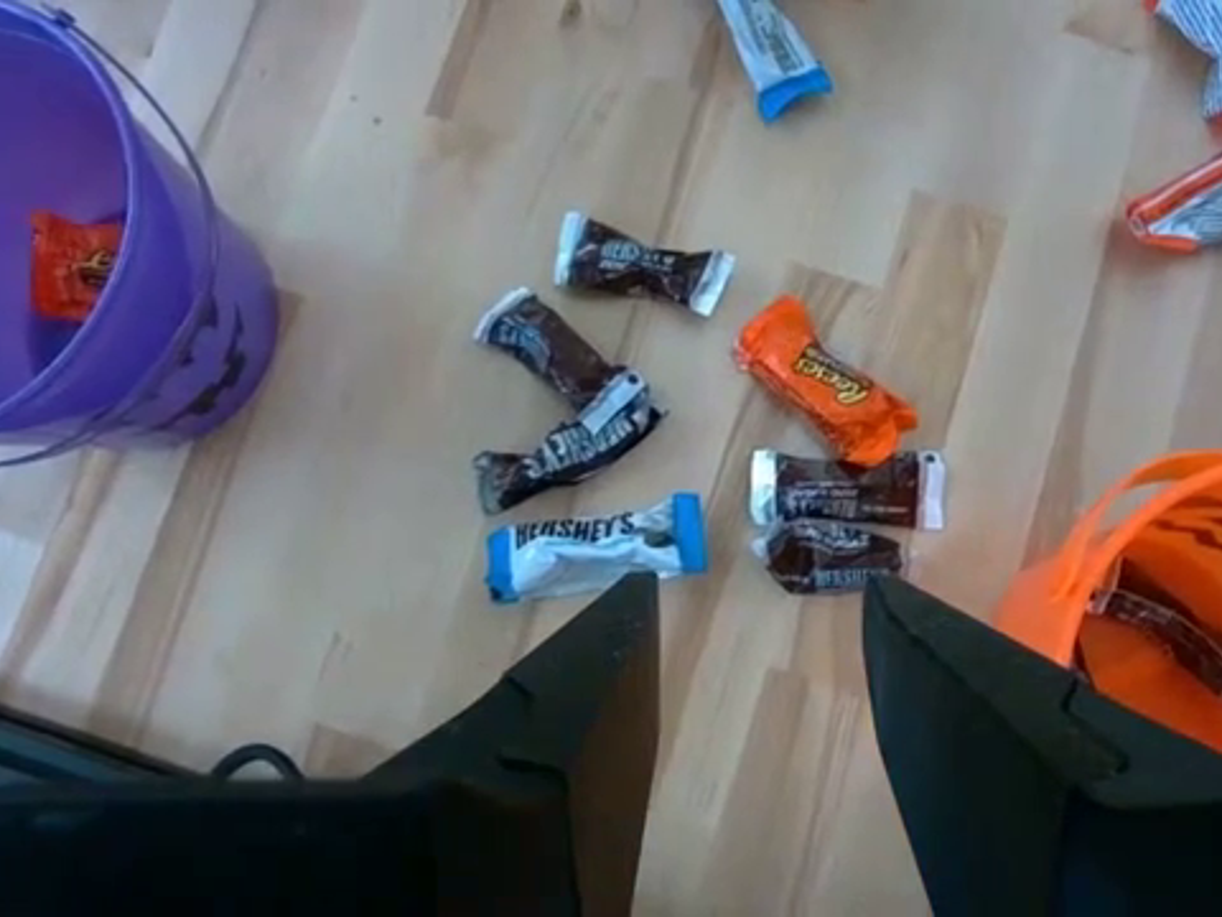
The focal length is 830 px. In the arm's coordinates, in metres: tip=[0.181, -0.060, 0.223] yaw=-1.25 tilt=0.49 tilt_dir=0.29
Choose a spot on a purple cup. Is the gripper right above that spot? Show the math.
Purple cup: at (11, 138)
Going straight down, the gripper lands at: (706, 594)
Error right in the image ≈ -0.269 m
Error up in the image ≈ 0.174 m
Image right, in the arm's axes = (cos(yaw), sin(yaw)) = (cos(-1.25), sin(-1.25)) = (0.315, -0.949)
Image up, in the arm's axes = (-sin(yaw), cos(yaw)) = (0.949, 0.315)
Move = error right × image right + error up × image up = -0.269 × (0.315, -0.949) + 0.174 × (0.949, 0.315) = (0.080, 0.310) m
Goal = tip + move = (0.181, -0.060) + (0.080, 0.310) = (0.261, 0.250) m
Distance to move = √(0.080² + 0.310²) = 0.320 m
Lined up (within 0.02 m)? 0.320 ≥ 0.02, so no
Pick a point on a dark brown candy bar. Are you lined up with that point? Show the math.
Dark brown candy bar: at (617, 266)
Going straight down, the gripper lands at: (706, 594)
Error right in the image ≈ -0.038 m
Error up in the image ≈ 0.136 m
Image right, in the arm's axes = (cos(yaw), sin(yaw)) = (cos(-1.25), sin(-1.25)) = (0.315, -0.949)
Image up, in the arm's axes = (-sin(yaw), cos(yaw)) = (0.949, 0.315)
Move = error right × image right + error up × image up = -0.038 × (0.315, -0.949) + 0.136 × (0.949, 0.315) = (0.117, 0.079) m
Goal = tip + move = (0.181, -0.060) + (0.117, 0.079) = (0.298, 0.019) m
Distance to move = √(0.117² + 0.079²) = 0.141 m
Lined up (within 0.02 m)? 0.141 ≥ 0.02, so no
